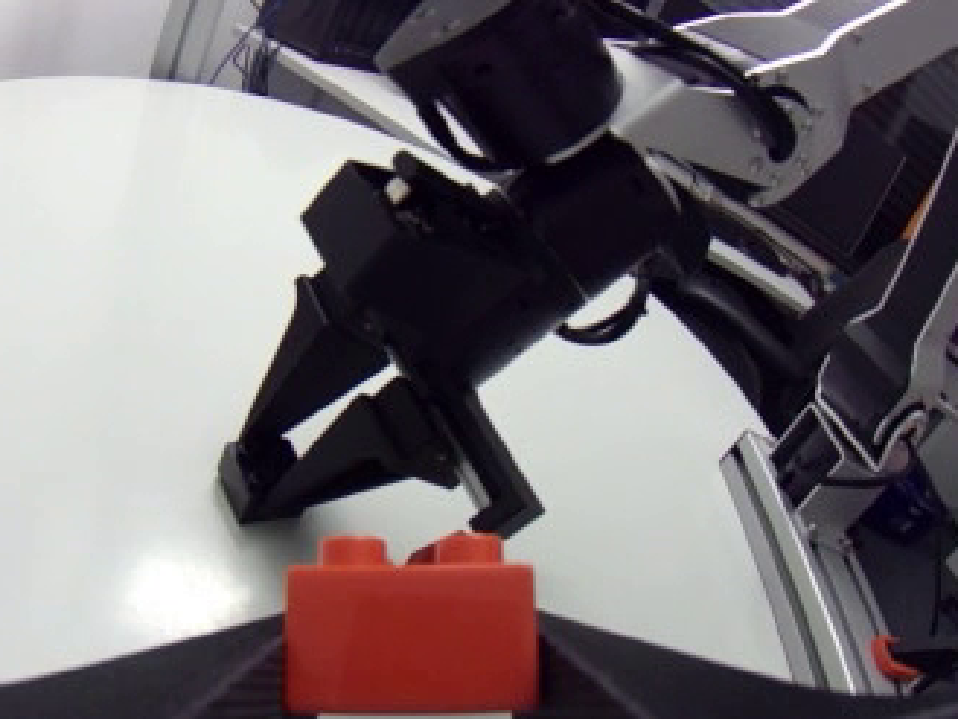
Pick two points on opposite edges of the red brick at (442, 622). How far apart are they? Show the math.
Real size ≈ 3.3 cm
Edge pixels: (283, 622), (537, 622)
Size in pixels = 537 - 283 = 254 px
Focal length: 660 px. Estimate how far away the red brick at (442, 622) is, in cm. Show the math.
Distance from the camera = focal length × real size / size in pixels = 660 × 3.3 / 254 = 8.6 cm
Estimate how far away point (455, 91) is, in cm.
17.1
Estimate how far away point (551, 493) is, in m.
0.381
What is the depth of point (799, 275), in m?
1.515
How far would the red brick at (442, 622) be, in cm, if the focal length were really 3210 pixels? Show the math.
Distance from the camera = focal length × real size / size in pixels = 3210 × 3.3 / 254 = 41.7 cm
